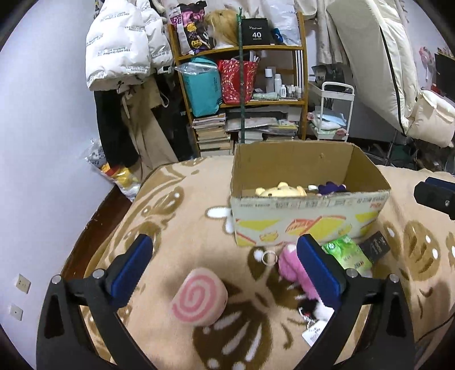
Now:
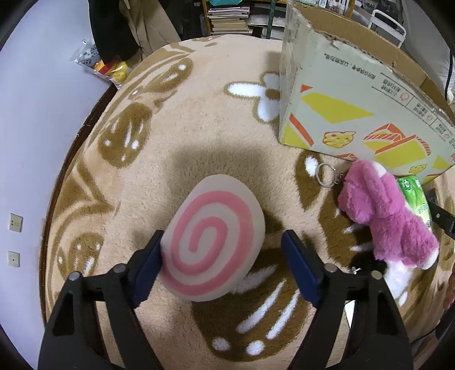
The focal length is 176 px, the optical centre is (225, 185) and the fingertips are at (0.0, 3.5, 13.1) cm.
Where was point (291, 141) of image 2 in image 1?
[243, 244]
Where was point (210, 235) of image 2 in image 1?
[197, 294]
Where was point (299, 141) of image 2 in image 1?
[248, 242]
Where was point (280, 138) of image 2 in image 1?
[237, 243]
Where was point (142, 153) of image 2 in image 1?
[157, 256]
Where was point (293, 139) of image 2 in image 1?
[244, 242]
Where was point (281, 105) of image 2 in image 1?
[234, 226]
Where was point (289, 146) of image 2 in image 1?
[243, 246]
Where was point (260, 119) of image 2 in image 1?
[226, 232]
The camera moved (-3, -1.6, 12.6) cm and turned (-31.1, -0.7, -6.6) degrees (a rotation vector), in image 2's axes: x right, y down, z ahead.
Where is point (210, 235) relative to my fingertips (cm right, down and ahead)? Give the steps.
Same point in image 1: (197, 294)
Lens distortion: too large to triangulate
Depth ≈ 8.7 cm
Right of the camera = (x - centre x) · depth / focal length = (210 - 225) · 8.7 / 176 = -0.7 cm
Down from the camera = (y - centre y) · depth / focal length = (235 - 185) · 8.7 / 176 = 2.5 cm
From the fingertips = (right, down, depth) - fingertips = (-0.7, 2.5, 8.7) - (0.0, 3.5, 13.1) = (-0.7, -1.0, -4.4) cm
Is that point where the fingertips would close? no
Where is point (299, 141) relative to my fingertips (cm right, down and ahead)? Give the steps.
Same point in image 1: (248, 242)
Lens distortion: too large to triangulate
Depth ≈ 14.2 cm
Right of the camera ≈ 6.6 cm
Down from the camera ≈ -4.0 cm
From the fingertips = (right, down, depth) - fingertips = (6.6, -4.0, 14.2) - (0.0, 3.5, 13.1) = (6.6, -7.5, 1.1) cm
Is that point where the fingertips would close? no
